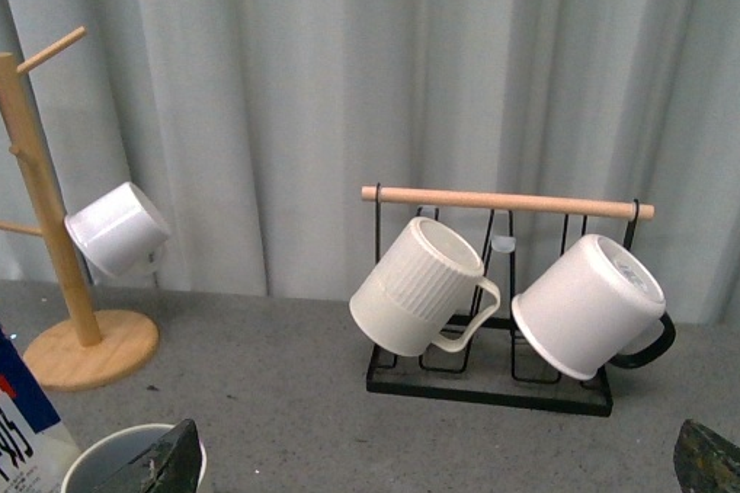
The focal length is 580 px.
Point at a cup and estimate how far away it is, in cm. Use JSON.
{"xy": [428, 275], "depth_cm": 45.7}
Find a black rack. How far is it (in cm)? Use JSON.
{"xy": [499, 370], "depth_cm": 56.5}
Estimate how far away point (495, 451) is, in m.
0.478
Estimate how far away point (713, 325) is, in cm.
66.3
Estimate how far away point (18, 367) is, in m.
0.300
